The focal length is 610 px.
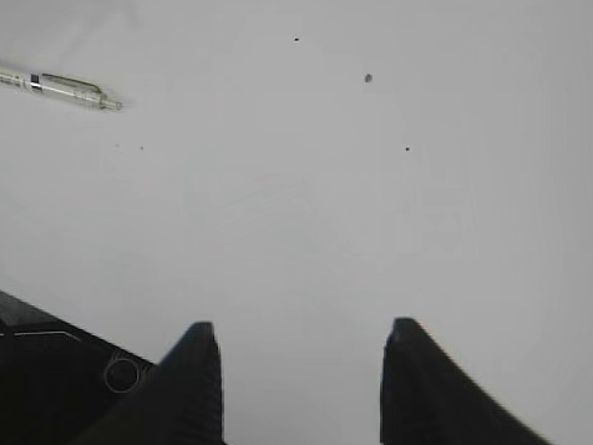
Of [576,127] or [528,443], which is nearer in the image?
[528,443]

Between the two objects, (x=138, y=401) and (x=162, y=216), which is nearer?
(x=138, y=401)

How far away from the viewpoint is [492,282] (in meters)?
0.395

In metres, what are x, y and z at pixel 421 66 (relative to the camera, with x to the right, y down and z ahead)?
(0.089, -0.111, 0.431)

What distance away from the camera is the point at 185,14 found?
0.442 metres

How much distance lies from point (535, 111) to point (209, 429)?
1.250 feet

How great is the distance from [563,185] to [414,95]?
0.117 metres

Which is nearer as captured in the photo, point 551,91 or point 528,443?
point 528,443

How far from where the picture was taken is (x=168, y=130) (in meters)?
0.422

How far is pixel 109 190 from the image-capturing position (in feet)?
1.355

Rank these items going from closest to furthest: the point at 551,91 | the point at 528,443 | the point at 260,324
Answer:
1. the point at 528,443
2. the point at 260,324
3. the point at 551,91

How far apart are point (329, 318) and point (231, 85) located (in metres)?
0.176

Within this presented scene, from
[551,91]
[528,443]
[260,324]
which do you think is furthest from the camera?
[551,91]

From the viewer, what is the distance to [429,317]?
391 mm

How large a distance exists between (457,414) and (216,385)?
0.047m

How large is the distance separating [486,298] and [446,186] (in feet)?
0.256

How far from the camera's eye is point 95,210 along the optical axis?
0.410 meters

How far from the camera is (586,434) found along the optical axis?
37.3 cm

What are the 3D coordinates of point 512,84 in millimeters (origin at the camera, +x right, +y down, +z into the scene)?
(152, -97, 427)

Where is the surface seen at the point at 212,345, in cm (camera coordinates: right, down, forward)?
(-1.5, 2.2, 10.8)

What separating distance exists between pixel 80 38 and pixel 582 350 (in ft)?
1.306

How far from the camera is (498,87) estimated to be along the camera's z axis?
42.7 cm

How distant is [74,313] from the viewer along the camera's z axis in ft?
1.295
